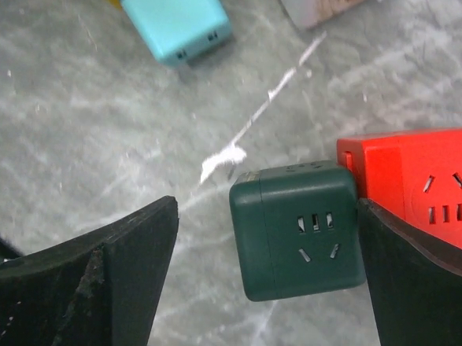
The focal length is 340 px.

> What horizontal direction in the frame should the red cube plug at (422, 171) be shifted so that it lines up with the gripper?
left
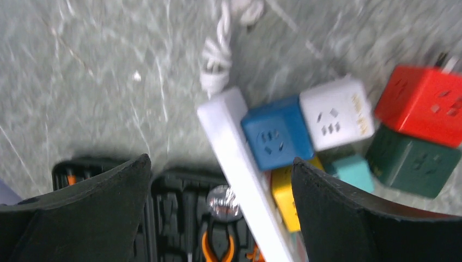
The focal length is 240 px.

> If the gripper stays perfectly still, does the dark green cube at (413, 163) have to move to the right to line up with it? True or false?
False.
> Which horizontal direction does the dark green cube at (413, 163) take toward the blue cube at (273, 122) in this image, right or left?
left
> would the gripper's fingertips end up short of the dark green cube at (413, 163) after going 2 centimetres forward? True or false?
True.
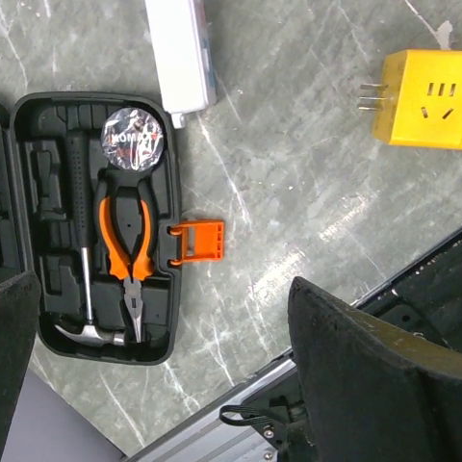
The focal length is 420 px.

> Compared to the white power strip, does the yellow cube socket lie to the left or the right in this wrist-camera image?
right
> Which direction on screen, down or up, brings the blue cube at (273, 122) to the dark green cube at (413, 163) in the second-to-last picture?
down
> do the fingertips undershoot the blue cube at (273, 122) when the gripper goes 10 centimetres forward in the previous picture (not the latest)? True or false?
False.
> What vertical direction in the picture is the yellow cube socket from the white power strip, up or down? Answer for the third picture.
down
